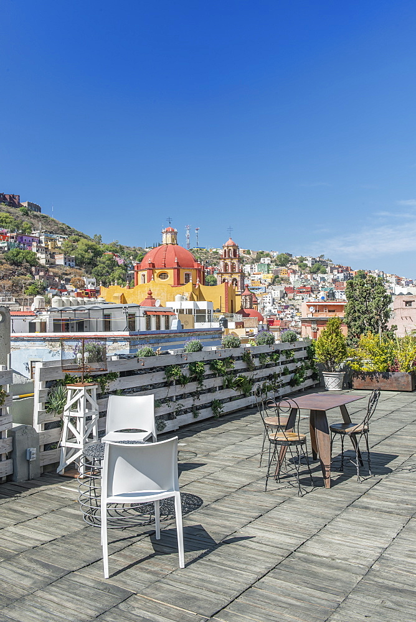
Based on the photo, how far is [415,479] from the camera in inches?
190

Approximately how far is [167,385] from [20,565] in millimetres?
3884

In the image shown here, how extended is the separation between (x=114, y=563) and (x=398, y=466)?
3321 millimetres

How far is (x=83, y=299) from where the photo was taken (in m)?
30.7

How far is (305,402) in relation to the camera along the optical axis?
5.05 m

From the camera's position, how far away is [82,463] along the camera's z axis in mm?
4324

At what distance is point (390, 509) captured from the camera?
4074mm

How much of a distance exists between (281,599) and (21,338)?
1703 cm

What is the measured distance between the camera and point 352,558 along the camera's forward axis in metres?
3.21

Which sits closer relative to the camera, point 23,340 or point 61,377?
point 61,377

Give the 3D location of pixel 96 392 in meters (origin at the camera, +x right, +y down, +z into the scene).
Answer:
(-1.23, 0.89, 5.60)

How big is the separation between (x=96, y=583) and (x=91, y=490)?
1354 mm

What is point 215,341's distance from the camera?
23.9 metres

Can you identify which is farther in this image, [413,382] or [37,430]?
[413,382]

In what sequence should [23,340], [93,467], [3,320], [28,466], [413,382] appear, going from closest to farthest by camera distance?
[93,467], [28,466], [3,320], [413,382], [23,340]

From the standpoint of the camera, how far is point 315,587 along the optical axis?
284cm

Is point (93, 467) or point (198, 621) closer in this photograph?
point (198, 621)

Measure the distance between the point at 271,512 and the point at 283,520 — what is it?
18 cm

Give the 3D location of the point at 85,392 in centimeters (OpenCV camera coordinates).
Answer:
(-124, 82, 513)

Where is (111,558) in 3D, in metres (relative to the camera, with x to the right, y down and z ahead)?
(-0.61, 1.57, 3.22)

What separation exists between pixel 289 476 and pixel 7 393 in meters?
2.79

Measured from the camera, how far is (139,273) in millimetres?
53438

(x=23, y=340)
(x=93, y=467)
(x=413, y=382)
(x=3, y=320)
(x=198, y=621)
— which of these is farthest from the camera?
(x=23, y=340)
